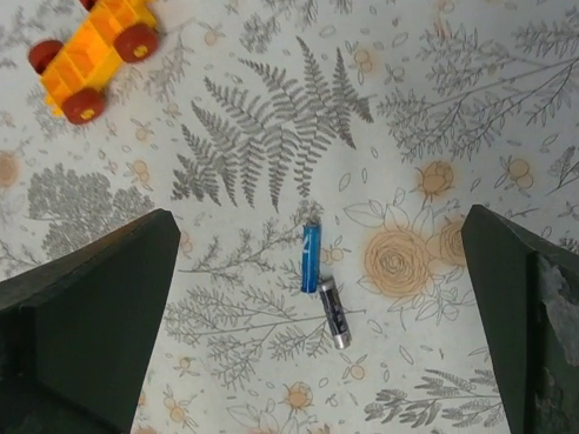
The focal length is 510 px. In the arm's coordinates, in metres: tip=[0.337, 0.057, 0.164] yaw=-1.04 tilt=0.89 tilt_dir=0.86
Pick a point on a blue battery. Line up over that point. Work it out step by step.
Blue battery: at (312, 228)
Where the gripper would land: (423, 176)
Error right in the image ≈ -0.067 m
Error up in the image ≈ -0.034 m
Image right, in the arm's axes = (cos(yaw), sin(yaw)) = (cos(-1.04), sin(-1.04)) = (0.506, -0.862)
Image up, in the arm's axes = (-sin(yaw), cos(yaw)) = (0.862, 0.506)
Move = error right × image right + error up × image up = -0.067 × (0.506, -0.862) + (-0.034) × (0.862, 0.506) = (-0.063, 0.041) m
Target = tip + move = (0.337, 0.057) + (-0.063, 0.041) = (0.274, 0.098) m
Distance to move = √((-0.063)² + 0.041²) = 0.075 m
Lined up already (within 0.02 m)? 0.075 ≥ 0.02, so no
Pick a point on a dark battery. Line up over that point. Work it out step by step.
Dark battery: at (326, 289)
Where the gripper would land: (423, 176)
Error right in the image ≈ -0.058 m
Error up in the image ≈ -0.071 m
Image right, in the arm's axes = (cos(yaw), sin(yaw)) = (cos(-1.04), sin(-1.04)) = (0.506, -0.862)
Image up, in the arm's axes = (-sin(yaw), cos(yaw)) = (0.862, 0.506)
Move = error right × image right + error up × image up = -0.058 × (0.506, -0.862) + (-0.071) × (0.862, 0.506) = (-0.091, 0.014) m
Target = tip + move = (0.337, 0.057) + (-0.091, 0.014) = (0.246, 0.071) m
Distance to move = √((-0.091)² + 0.014²) = 0.092 m
Lined up already (within 0.02 m)? 0.092 ≥ 0.02, so no
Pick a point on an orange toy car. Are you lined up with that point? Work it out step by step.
Orange toy car: at (114, 39)
Where the gripper would land: (423, 176)
Error right in the image ≈ -0.194 m
Error up in the image ≈ 0.087 m
Image right, in the arm's axes = (cos(yaw), sin(yaw)) = (cos(-1.04), sin(-1.04)) = (0.506, -0.862)
Image up, in the arm's axes = (-sin(yaw), cos(yaw)) = (0.862, 0.506)
Move = error right × image right + error up × image up = -0.194 × (0.506, -0.862) + 0.087 × (0.862, 0.506) = (-0.023, 0.211) m
Target = tip + move = (0.337, 0.057) + (-0.023, 0.211) = (0.314, 0.268) m
Distance to move = √((-0.023)² + 0.211²) = 0.212 m
Lined up (within 0.02 m)? 0.212 ≥ 0.02, so no
